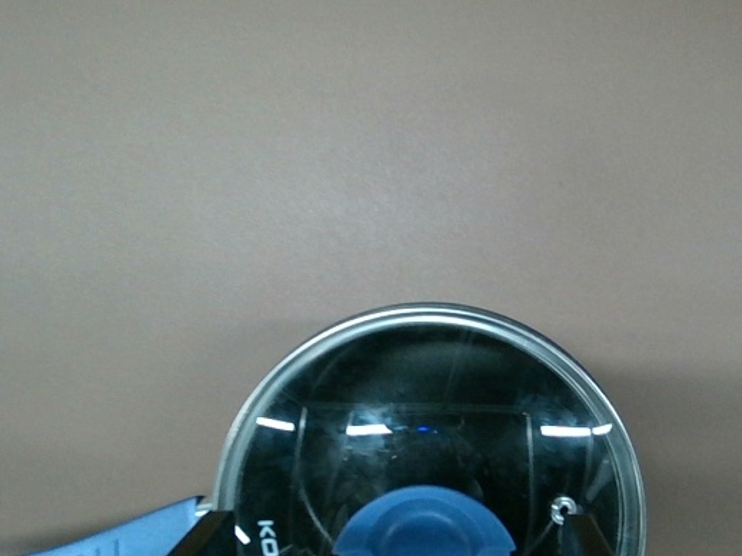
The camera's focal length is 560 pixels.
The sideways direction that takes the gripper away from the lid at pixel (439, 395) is left.
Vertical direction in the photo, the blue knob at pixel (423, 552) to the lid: up.
